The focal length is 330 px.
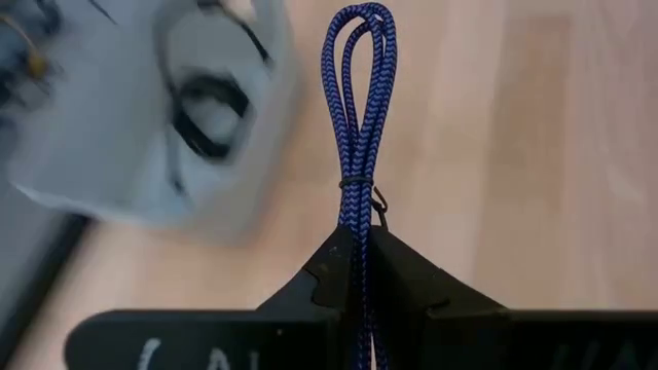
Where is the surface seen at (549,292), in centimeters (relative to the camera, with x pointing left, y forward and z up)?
(-12.7, 19.2, -6.1)

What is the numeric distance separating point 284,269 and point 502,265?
0.14 metres

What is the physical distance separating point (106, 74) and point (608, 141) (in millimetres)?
363

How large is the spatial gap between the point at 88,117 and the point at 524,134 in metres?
0.32

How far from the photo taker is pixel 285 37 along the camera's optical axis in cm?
24.7

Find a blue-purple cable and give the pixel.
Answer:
(359, 113)

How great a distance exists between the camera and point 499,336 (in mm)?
37

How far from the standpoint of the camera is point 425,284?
67 millimetres

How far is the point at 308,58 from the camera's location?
12.18 inches

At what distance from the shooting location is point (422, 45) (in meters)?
0.28

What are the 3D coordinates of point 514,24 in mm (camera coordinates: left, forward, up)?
(-151, 272, 135)

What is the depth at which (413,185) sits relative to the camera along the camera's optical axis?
9.32 inches

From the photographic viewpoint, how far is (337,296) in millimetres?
63

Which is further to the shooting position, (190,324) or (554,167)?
(554,167)

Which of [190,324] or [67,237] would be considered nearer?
[190,324]

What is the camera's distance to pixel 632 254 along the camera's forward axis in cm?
19.0

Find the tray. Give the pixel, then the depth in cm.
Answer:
(135, 154), 28.4 cm

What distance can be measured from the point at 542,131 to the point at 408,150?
0.09 metres
